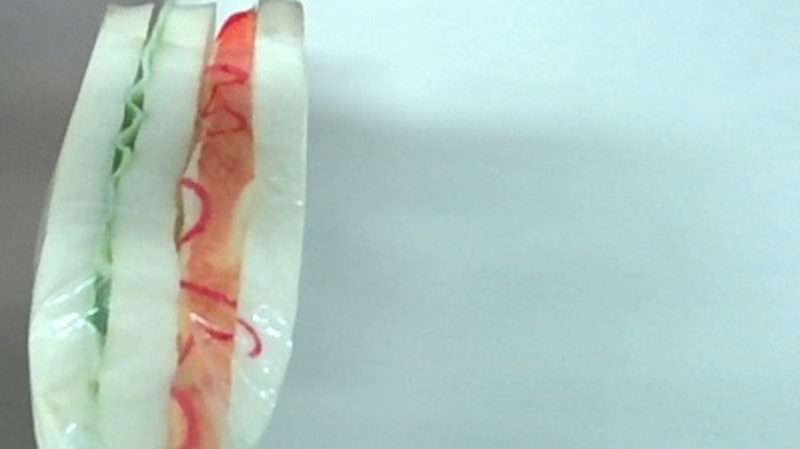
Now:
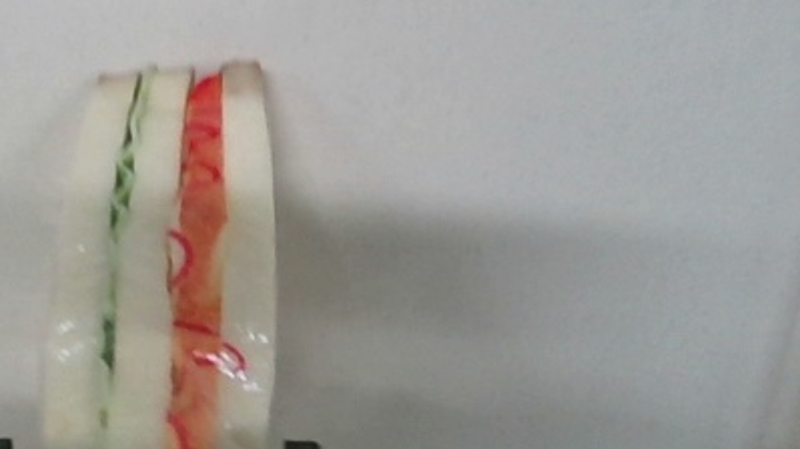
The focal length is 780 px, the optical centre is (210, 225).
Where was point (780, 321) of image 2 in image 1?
out of view
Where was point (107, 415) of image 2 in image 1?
moved
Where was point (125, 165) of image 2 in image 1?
moved
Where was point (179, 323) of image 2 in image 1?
moved
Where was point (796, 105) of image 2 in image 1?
out of view
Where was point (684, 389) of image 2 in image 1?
out of view
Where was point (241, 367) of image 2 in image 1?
moved
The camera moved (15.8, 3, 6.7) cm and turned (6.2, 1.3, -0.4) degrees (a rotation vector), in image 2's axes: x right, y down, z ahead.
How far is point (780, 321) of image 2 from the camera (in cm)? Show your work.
Match in image 1: out of view, so can't triangulate
Depth by eye ≈ 23.0 cm
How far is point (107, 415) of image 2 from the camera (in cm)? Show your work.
Match in image 1: it moved, so can't triangulate
Depth by eye ≈ 15.8 cm
